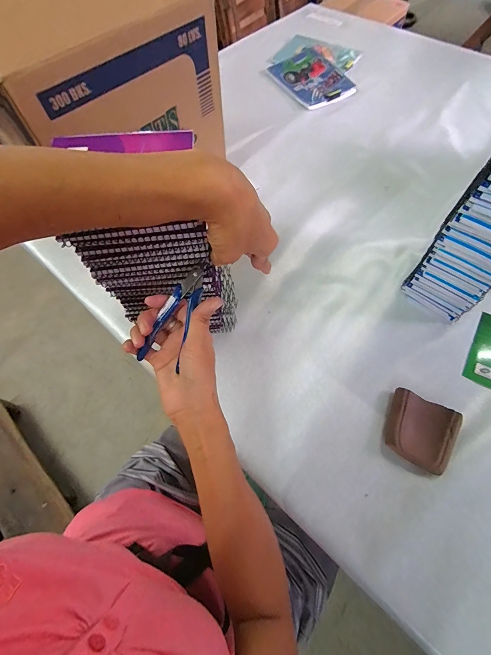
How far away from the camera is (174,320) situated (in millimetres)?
335

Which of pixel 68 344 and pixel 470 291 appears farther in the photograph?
pixel 68 344

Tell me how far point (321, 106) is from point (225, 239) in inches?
31.36

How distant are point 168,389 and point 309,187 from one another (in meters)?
0.574

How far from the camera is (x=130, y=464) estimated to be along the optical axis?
58.6 cm

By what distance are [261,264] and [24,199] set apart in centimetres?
20.5

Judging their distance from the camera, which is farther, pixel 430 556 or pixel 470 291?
pixel 470 291

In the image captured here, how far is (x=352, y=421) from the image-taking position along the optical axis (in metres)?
0.440

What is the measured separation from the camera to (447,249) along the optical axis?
422mm

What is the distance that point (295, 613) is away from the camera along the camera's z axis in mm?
479

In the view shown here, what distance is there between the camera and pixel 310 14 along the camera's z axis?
1.055 m

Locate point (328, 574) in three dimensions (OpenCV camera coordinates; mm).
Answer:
(147, 438, 530)

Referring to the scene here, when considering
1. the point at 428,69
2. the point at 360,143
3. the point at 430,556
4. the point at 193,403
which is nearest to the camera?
the point at 193,403

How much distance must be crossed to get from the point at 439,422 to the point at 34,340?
1761 mm

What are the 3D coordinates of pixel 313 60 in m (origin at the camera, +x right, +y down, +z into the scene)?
(0.198, -0.776, 0.871)

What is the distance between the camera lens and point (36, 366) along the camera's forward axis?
57.69 inches

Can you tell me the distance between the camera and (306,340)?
0.504m

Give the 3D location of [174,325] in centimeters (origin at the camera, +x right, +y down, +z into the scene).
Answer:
(-8.0, -0.2, 33.6)

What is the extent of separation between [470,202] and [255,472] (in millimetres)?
442

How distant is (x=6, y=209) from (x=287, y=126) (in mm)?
791

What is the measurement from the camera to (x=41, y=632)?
18.8cm

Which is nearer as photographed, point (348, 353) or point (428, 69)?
point (348, 353)

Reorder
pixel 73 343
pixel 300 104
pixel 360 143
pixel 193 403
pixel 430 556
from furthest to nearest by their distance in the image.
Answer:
pixel 73 343
pixel 300 104
pixel 360 143
pixel 430 556
pixel 193 403
